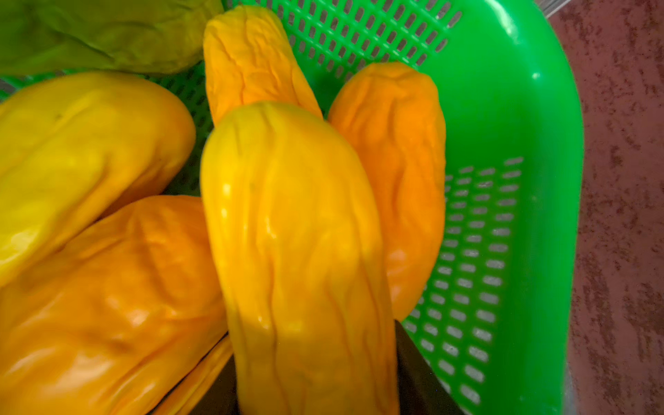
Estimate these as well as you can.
Quick one: tapping the wrinkled yellow-green mango @ (144, 36) to move it farther from the yellow mango @ (291, 215). right or left side, as seen in the image? Return JSON. Answer: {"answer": "right"}
In a nearest-first ordering of the wrinkled yellow-green mango @ (144, 36) and the yellow mango @ (291, 215) by distance from the camera, would placing the yellow mango @ (291, 215) first be correct or wrong? Return JSON. Answer: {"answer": "correct"}
If a laser dot intended for the yellow mango @ (291, 215) fell on the wrinkled yellow-green mango @ (144, 36), would the dot be off to the right or left of where it should be? Return JSON. Answer: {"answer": "left"}
